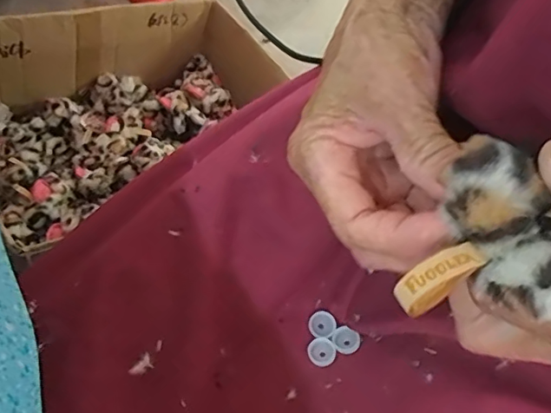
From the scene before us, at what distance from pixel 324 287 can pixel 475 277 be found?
0.503ft

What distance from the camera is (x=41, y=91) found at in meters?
0.88

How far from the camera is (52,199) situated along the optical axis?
76.5cm

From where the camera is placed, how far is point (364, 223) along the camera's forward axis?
210 millimetres

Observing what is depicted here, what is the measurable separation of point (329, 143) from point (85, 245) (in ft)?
0.60

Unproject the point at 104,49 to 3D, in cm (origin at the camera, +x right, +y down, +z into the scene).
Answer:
(-29.8, -27.3, 89.6)

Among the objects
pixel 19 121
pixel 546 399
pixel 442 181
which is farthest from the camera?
pixel 19 121

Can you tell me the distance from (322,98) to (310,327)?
0.511 ft

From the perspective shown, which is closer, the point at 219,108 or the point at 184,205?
the point at 184,205

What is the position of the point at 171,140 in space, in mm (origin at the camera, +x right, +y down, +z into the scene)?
(-185, -116, 919)

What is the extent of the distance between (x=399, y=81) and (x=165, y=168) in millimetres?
189

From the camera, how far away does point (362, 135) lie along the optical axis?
0.23m

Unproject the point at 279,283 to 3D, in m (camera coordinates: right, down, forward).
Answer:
(0.002, 0.046, 0.312)

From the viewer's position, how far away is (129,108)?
926mm

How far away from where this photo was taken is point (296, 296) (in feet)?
1.07

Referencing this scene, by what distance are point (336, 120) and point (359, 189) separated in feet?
0.11

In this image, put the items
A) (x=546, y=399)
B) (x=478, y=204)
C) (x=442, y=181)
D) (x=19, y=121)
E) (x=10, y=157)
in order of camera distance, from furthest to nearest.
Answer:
(x=19, y=121)
(x=10, y=157)
(x=546, y=399)
(x=442, y=181)
(x=478, y=204)

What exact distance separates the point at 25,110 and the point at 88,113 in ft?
0.34

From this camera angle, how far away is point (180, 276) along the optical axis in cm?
30.4

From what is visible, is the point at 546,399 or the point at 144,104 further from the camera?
the point at 144,104

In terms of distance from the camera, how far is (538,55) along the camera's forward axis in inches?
7.34

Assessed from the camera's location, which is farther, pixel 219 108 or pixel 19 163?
pixel 219 108

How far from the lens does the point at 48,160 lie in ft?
2.74
